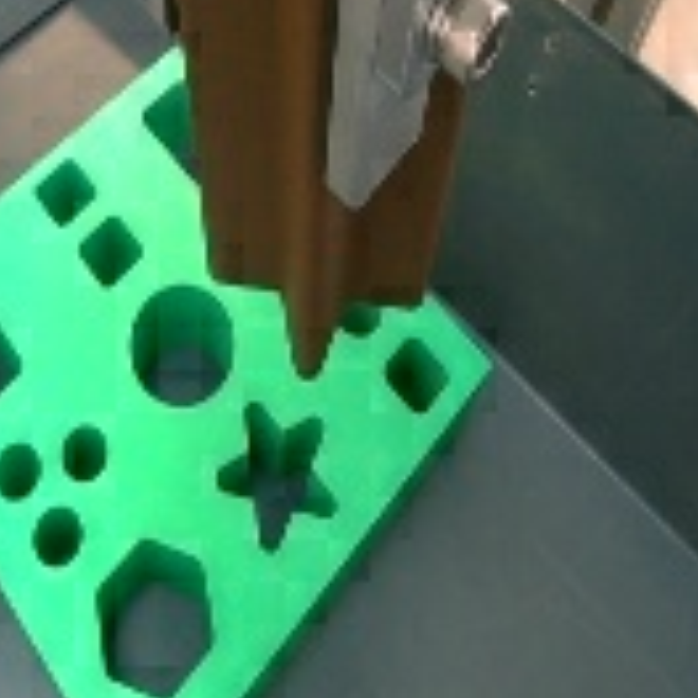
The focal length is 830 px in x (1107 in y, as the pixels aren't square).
[request] Looking at this photo, what's the depth of the green board at pixel column 18, row 362?
[reply] I'd estimate 0.402 m.
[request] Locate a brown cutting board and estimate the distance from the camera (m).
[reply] I don't see any brown cutting board in this image.
